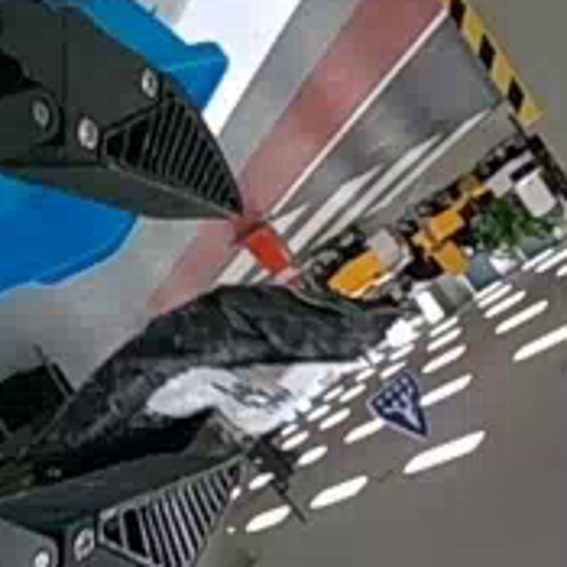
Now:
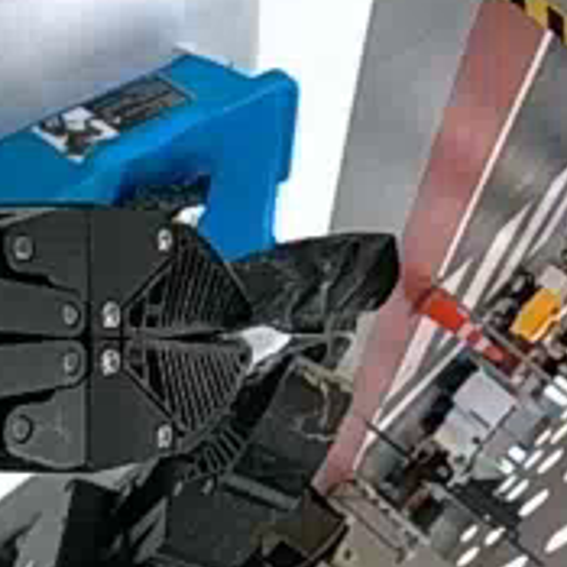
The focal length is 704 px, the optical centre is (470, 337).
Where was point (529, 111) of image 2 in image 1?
[405, 78]
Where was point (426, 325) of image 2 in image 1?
[244, 258]
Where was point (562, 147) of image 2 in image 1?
[426, 120]
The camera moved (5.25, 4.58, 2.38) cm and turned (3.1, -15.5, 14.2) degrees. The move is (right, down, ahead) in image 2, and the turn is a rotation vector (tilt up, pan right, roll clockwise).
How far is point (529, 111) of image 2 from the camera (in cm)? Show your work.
Same point in image 1: (405, 78)
Lens distortion: small
With the camera's turn undone = (405, 78) rotated by (-3.1, 15.5, -14.2) degrees = (538, 120)
Disparity in x = 538 - 529 = 9 px, too small to triangulate
Depth by eye ≈ 416.3 cm
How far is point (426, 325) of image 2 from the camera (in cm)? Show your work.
Same point in image 1: (244, 258)
Lens distortion: small
With the camera's turn undone = (244, 258) rotated by (-3.1, 15.5, -14.2) degrees = (433, 331)
Disparity in x = 433 - 426 = 7 px, too small to triangulate
Depth by eye ≈ 573.3 cm
